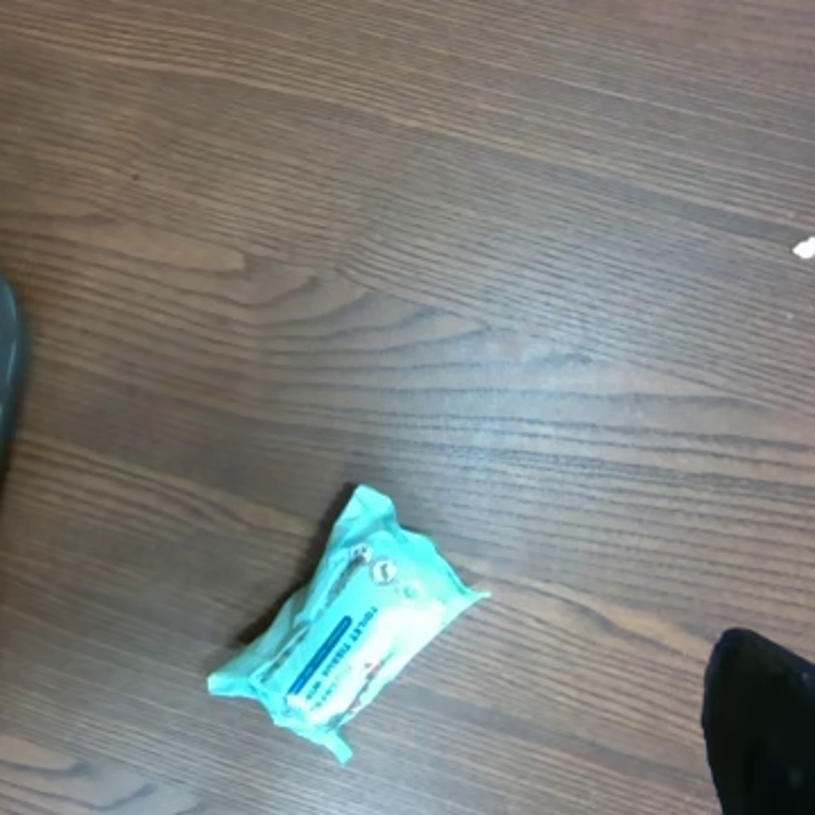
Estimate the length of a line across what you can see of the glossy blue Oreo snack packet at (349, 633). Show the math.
Physical size ≈ 11.4 cm
Edges: (278, 725), (424, 537)
Size in pixels = √((424 - 278)² + (725 - 537)²) = 238 px
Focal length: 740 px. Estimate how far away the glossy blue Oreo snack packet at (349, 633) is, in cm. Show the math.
Distance from the camera = focal length · physical size / size in pixels = 740 · 11.4 / 238 = 35.4 cm
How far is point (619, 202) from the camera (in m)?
0.380
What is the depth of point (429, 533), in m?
0.386
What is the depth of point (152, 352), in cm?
39.2
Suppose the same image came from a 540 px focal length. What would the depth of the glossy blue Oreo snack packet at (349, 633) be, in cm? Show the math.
Distance from the camera = focal length · physical size / size in pixels = 540 · 11.4 / 238 = 25.9 cm
